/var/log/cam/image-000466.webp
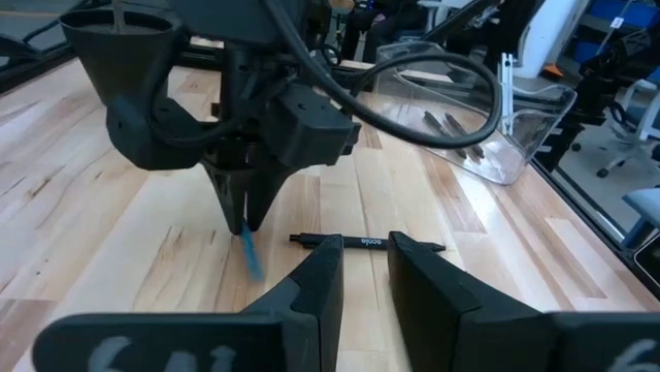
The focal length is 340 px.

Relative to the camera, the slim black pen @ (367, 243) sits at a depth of 30 cm.
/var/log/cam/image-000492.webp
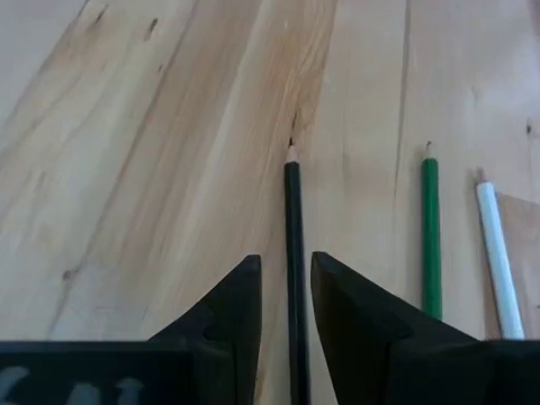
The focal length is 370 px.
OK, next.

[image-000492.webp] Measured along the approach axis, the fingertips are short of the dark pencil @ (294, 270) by 3 cm.
